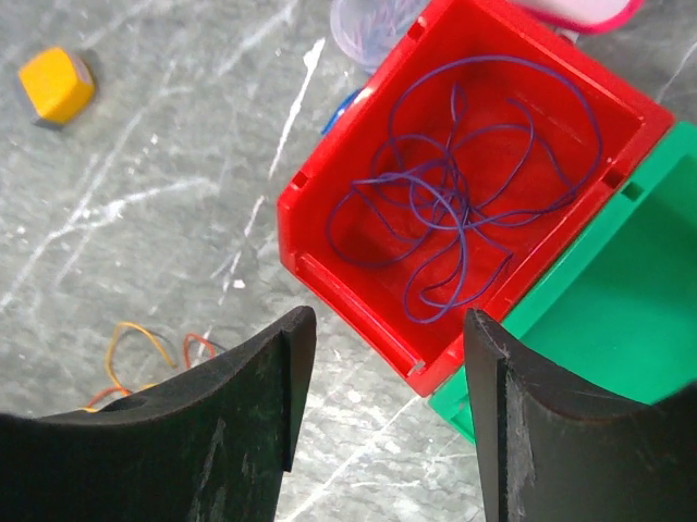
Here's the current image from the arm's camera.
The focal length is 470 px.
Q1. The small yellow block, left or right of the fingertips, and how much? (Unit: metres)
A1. 0.254 meters to the left

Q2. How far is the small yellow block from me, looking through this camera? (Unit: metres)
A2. approximately 0.345 meters

